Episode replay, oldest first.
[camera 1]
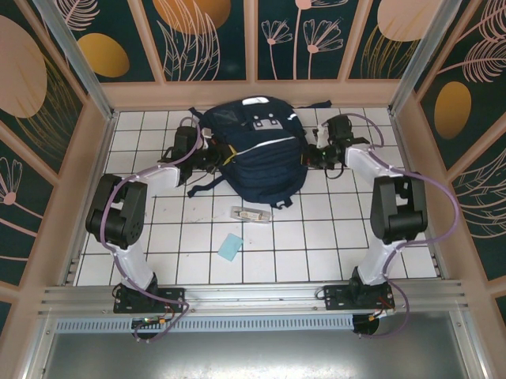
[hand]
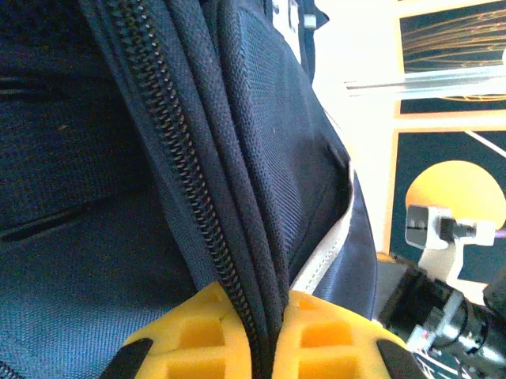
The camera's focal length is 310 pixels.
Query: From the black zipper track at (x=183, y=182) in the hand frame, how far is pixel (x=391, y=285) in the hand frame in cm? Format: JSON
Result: {"result_cm": 27.5}
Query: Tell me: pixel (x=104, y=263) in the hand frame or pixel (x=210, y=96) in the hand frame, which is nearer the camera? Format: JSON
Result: {"result": "pixel (x=210, y=96) in the hand frame"}
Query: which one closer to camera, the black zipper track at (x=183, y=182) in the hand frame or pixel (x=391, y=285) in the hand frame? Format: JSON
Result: {"result": "black zipper track at (x=183, y=182) in the hand frame"}
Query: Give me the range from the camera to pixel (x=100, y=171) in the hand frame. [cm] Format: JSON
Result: {"result_cm": 9.9}
